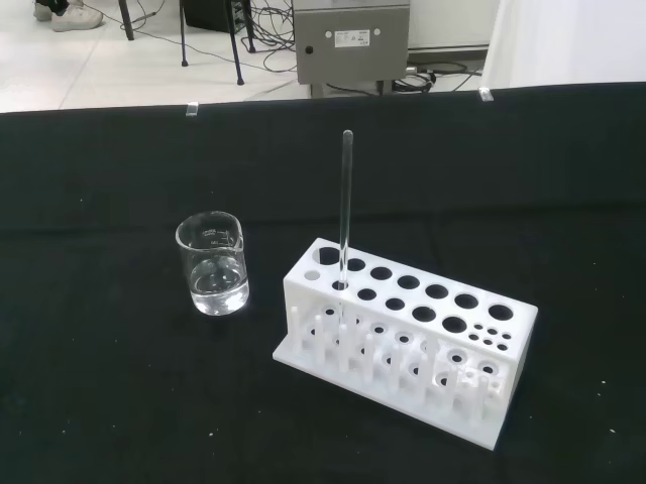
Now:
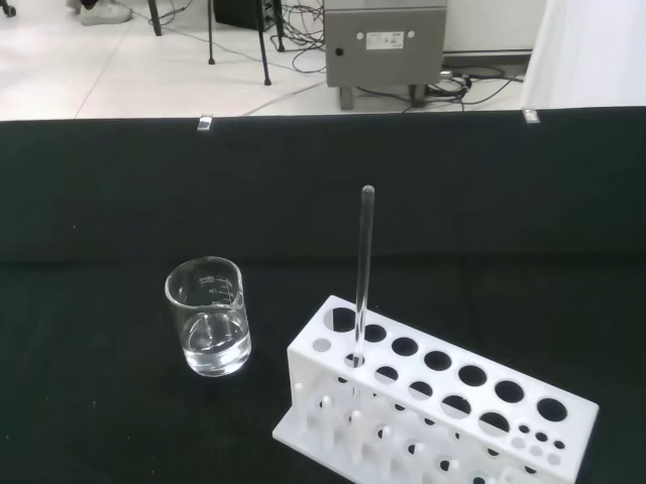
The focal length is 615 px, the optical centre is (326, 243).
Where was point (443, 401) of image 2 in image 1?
[413, 311]
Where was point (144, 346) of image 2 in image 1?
[155, 294]
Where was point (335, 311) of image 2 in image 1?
[321, 250]
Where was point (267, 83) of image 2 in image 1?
[240, 82]
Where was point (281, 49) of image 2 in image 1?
[252, 50]
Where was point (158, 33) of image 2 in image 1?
[131, 38]
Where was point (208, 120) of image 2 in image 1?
[195, 106]
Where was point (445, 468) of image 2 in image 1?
[417, 372]
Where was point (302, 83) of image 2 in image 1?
[274, 82]
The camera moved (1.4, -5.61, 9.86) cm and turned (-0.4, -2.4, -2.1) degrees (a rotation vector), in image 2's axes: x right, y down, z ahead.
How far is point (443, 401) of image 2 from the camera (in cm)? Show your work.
In image 1: (413, 311)
Lens distortion: small
Without the rotation = (413, 311) rotated by (0.4, 2.4, 2.1) degrees = (437, 311)
Shift in y = 311 − 401 = -90 px
Pixels from centre = 311 − 243 = 68 px
Depth = (focal length × move down − pixels from centre × move ahead) ÷ shift = (615 × (-5.61) − 68 × 9.86) ÷ (-90) = (-3450.15 − 670.48) ÷ (-90) = -4120.63 ÷ (-90) = 45.8 cm
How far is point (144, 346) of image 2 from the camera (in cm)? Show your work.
In image 1: (155, 294)
Lens distortion: small
Without the rotation = (155, 294) rotated by (0.4, 2.4, 2.1) degrees = (181, 283)
Shift in y = 283 − 346 = -63 px
Pixels from centre = 283 − 243 = 40 px
Depth = (focal length × move down − pixels from centre × move ahead) ÷ shift = (615 × (-5.61) − 40 × 9.86) ÷ (-63) = (-3450.15 − 394.4) ÷ (-63) = -3844.55 ÷ (-63) = 61.0 cm
